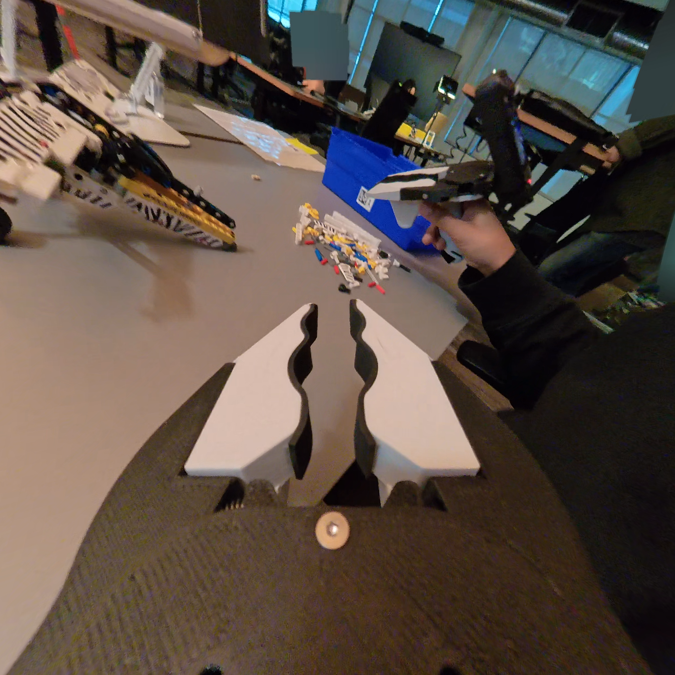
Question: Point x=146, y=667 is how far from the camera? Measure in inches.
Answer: 1.5in

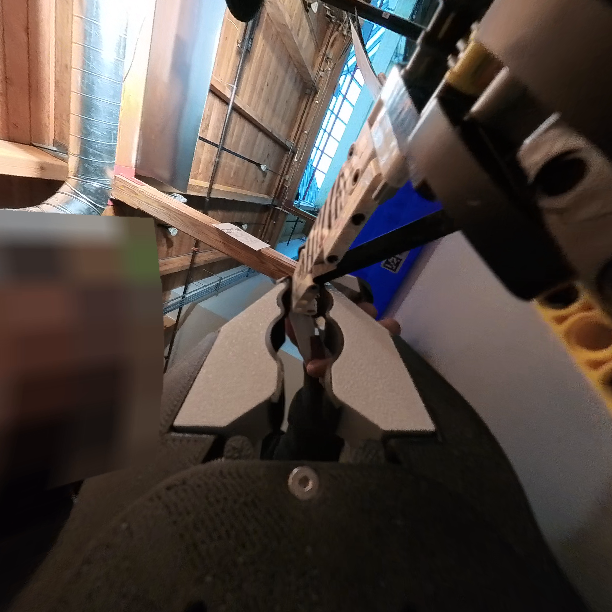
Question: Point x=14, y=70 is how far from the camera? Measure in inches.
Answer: 68.8in

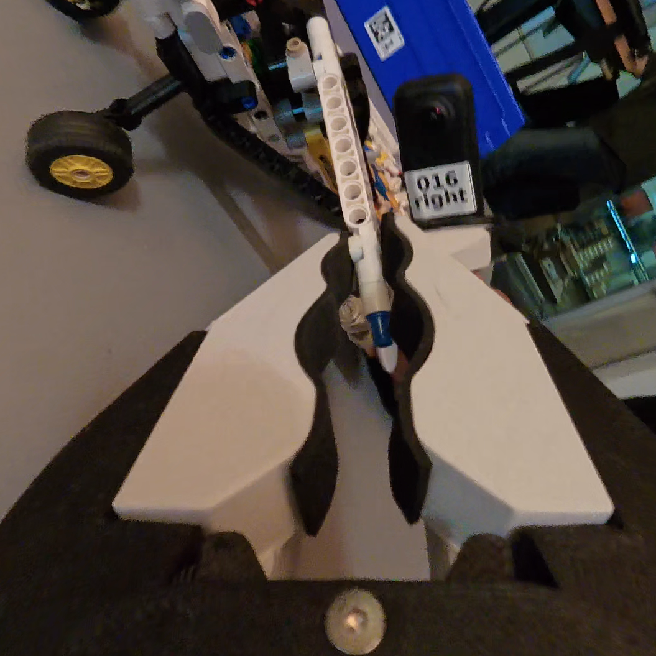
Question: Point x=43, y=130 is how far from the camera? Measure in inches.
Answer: 6.2in

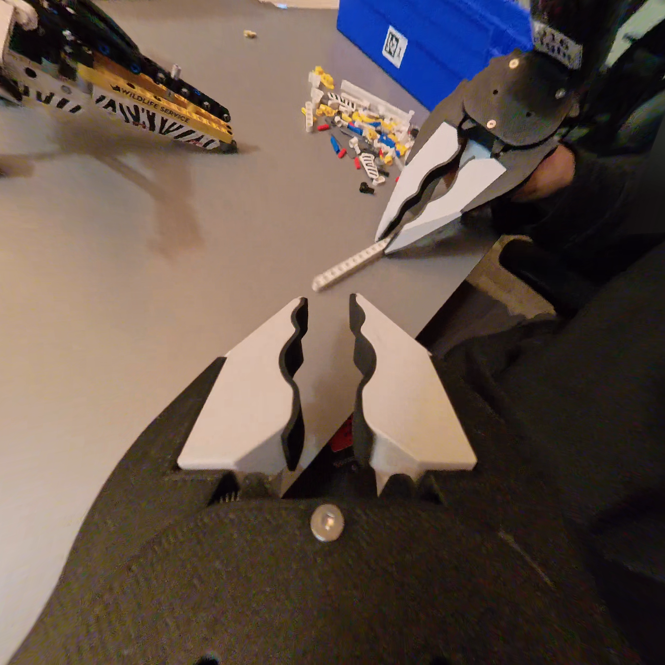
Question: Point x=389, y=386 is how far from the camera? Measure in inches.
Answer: 3.3in

